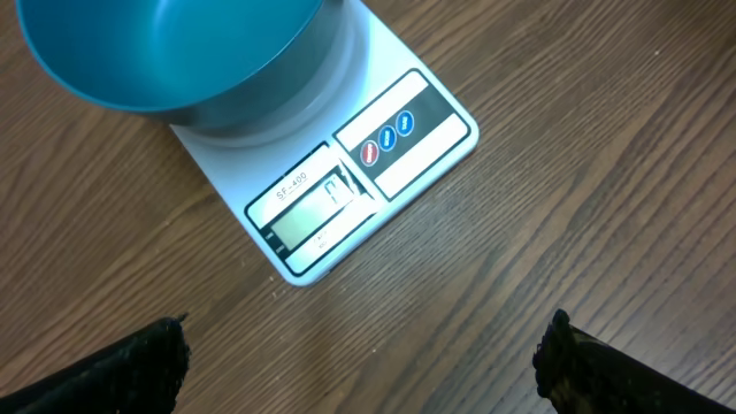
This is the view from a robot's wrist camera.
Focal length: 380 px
end effector approach offset of the blue bowl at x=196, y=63 (cm) = 18
axial distance tip to the white scale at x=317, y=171 (cm) = 15
Hand cam up/down from the gripper's centerline for the blue bowl = up
the blue bowl left-right relation to gripper = left
